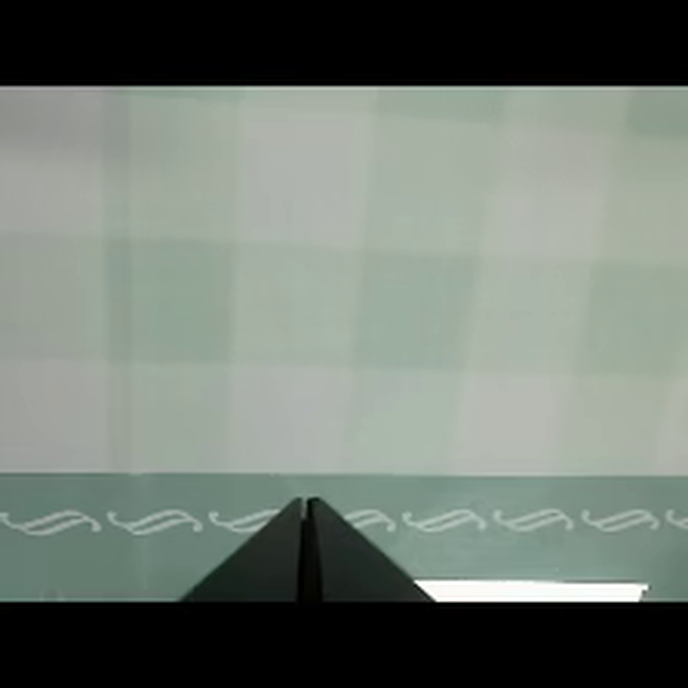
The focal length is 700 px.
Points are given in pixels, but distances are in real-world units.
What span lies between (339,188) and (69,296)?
0.091m

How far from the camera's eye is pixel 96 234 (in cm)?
21.5

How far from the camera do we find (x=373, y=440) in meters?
0.254

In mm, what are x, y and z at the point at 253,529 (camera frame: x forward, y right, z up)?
(261, -17, -55)

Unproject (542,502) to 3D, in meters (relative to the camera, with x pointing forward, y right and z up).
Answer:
(0.274, 0.095, -0.047)

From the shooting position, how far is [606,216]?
23.4cm

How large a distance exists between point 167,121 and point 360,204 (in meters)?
0.063

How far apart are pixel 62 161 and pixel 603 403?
7.99 inches

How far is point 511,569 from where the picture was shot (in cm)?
28.5

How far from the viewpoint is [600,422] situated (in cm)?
26.4

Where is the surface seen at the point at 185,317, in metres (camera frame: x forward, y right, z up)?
(0.228, -0.037, 0.021)

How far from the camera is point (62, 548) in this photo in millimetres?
253

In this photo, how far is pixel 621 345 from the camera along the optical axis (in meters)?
0.253

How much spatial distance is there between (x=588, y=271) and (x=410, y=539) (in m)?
0.117

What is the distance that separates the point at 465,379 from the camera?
0.249m

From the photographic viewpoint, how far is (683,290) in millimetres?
248

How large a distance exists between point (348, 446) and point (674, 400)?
0.407 ft

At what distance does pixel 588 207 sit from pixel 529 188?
22 millimetres
